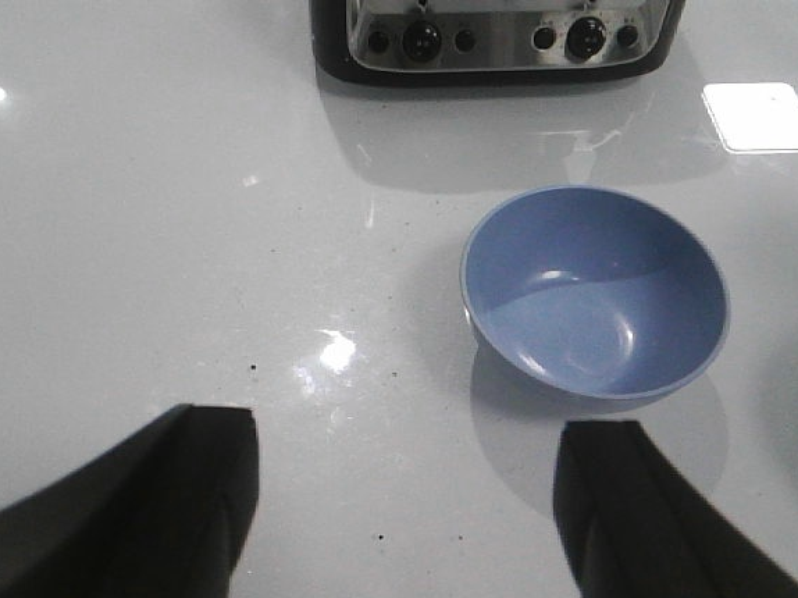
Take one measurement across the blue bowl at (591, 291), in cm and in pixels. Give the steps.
True size ~ 13.2 cm
Edge pixels: (463, 293), (726, 293)
Size in the image = 726 - 463 = 263 px
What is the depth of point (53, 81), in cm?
51.2
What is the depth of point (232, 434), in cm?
10.5
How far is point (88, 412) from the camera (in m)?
0.357
